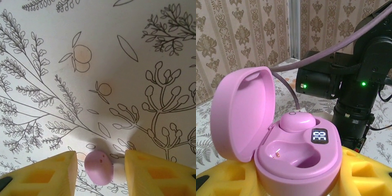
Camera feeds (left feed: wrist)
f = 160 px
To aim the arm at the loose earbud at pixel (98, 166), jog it 1mm left and 5mm down.
